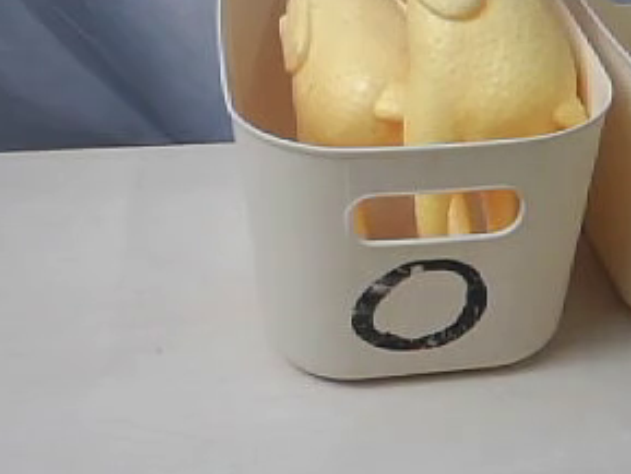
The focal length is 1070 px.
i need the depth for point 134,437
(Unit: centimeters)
51.8 cm

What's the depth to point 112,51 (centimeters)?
95.8 cm

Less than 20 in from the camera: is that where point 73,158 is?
no

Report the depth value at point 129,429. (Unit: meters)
0.522 m

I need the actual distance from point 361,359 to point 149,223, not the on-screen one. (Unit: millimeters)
197 mm

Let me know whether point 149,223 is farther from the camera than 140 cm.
no

